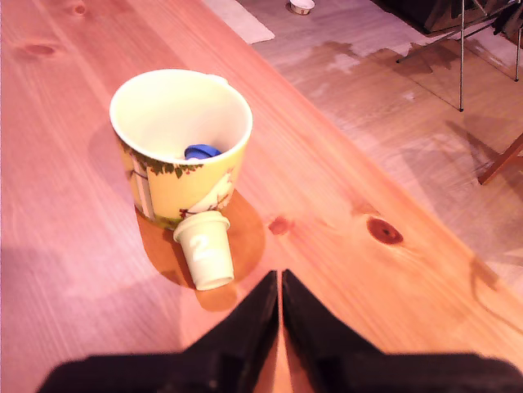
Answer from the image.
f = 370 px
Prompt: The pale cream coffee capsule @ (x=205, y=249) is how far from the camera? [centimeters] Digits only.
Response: 22.1

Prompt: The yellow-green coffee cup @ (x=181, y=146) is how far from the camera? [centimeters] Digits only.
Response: 28.0

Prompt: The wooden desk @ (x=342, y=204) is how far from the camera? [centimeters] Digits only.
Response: 30.0

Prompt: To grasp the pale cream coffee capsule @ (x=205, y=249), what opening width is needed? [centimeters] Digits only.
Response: 2.8

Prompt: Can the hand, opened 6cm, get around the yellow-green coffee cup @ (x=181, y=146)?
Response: nope

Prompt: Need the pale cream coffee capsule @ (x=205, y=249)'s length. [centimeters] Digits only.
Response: 4.7

